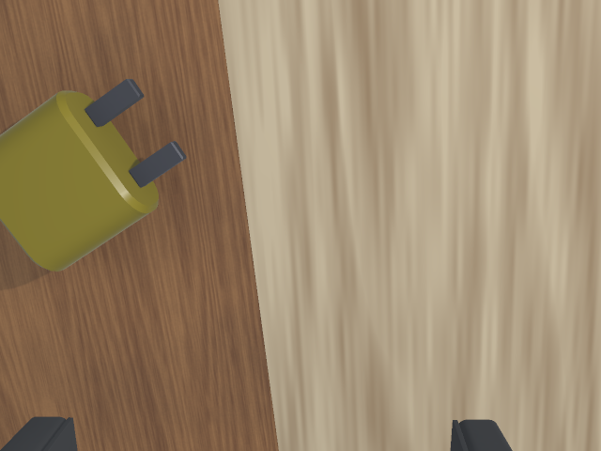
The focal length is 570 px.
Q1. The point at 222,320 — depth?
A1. 20.2 centimetres

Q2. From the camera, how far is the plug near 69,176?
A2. 17.0 centimetres

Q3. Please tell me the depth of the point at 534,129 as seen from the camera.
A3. 17.4 centimetres

